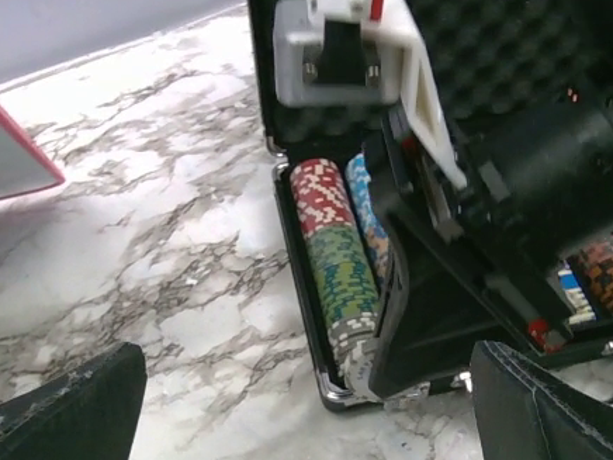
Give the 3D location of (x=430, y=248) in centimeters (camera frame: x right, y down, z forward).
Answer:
(4.5, 0.7, 21.8)

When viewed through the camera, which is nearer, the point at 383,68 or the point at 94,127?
the point at 383,68

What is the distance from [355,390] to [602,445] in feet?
0.96

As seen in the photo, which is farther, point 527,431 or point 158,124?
point 158,124

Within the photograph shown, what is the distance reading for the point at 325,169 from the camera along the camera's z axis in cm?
46.7

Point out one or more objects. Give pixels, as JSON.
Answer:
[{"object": "case", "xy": [359, 384]}]

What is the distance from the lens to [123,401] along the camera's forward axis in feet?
0.43

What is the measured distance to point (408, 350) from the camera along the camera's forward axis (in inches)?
10.61

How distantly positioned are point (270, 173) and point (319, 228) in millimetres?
120

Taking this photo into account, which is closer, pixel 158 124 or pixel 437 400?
pixel 437 400

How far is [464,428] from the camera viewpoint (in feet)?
1.25

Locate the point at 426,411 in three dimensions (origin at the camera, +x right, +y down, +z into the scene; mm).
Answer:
(79, 119, 388)

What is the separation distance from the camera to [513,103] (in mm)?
512

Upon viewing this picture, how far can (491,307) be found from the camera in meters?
0.23

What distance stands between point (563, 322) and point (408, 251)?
0.219 ft

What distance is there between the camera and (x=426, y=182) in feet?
0.69

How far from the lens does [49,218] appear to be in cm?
50.7

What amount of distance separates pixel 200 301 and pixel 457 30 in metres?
0.28
